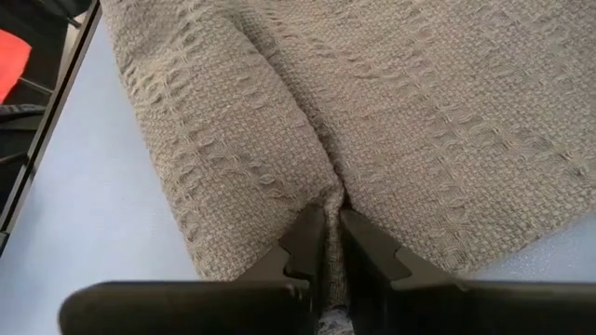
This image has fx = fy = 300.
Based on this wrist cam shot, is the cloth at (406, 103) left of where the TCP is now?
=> no
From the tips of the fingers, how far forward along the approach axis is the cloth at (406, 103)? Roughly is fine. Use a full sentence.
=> Projected onto the approach axis, the distance from the fingertips to the cloth at (406, 103) comes to 29mm.
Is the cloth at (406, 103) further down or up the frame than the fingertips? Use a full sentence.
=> The cloth at (406, 103) is further up in the frame.
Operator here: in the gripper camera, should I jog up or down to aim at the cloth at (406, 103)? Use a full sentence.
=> For pointing at the cloth at (406, 103), the required shift in the wrist image is up.
